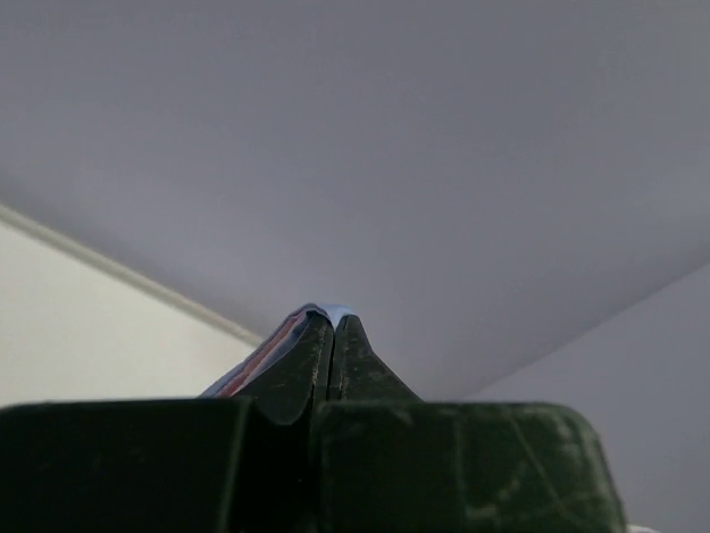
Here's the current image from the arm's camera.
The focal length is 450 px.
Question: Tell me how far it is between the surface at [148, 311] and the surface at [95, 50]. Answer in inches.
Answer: 12.8

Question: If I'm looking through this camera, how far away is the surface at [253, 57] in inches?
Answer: 19.1

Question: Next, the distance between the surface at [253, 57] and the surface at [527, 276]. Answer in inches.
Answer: 22.2

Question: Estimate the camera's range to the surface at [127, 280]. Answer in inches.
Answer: 24.3

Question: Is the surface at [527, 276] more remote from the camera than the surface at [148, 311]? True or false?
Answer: True.

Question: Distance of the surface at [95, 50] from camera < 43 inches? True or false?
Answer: True.

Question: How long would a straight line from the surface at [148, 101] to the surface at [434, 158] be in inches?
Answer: 14.0

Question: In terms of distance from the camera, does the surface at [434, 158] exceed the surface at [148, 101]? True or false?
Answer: True.

